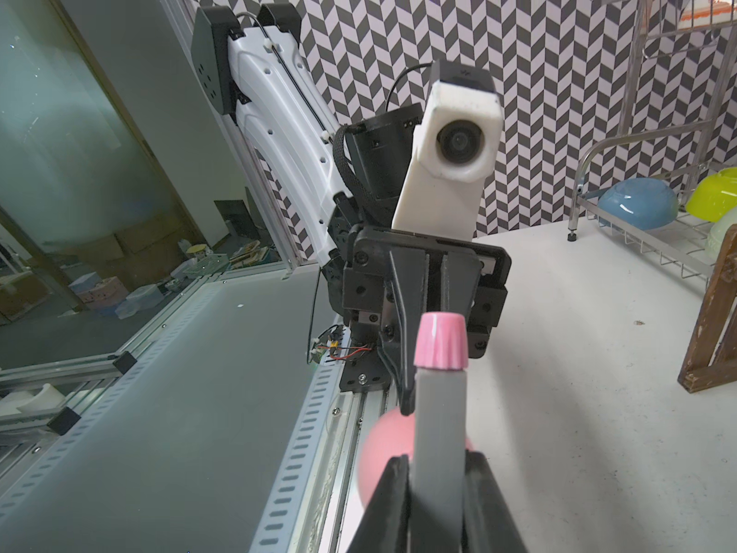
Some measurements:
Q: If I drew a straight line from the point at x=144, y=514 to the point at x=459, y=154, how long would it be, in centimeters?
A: 46.6
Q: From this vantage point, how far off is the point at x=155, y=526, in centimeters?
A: 34.7
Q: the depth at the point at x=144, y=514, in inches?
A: 14.4
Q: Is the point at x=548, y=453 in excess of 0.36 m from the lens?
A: no
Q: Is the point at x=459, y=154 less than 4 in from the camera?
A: no
